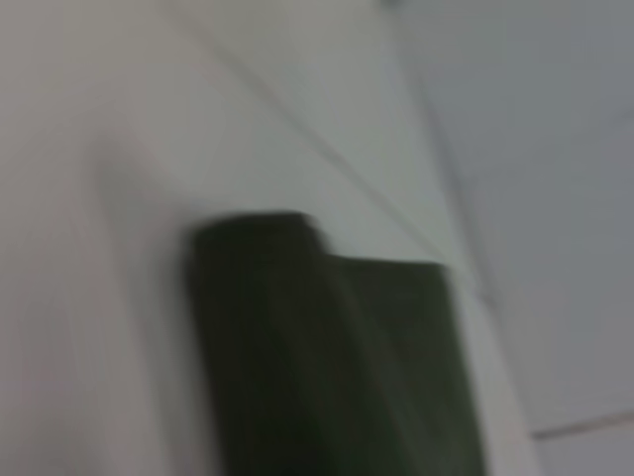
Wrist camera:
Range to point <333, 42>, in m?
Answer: I'd say 0.57 m.
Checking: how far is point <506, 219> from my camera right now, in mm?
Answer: The depth is 875 mm.
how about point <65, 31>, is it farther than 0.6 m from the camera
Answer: No
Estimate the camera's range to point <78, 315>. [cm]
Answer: Roughly 19 cm from the viewpoint.
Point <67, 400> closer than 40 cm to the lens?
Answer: Yes
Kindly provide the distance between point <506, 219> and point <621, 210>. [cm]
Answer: About 15 cm.
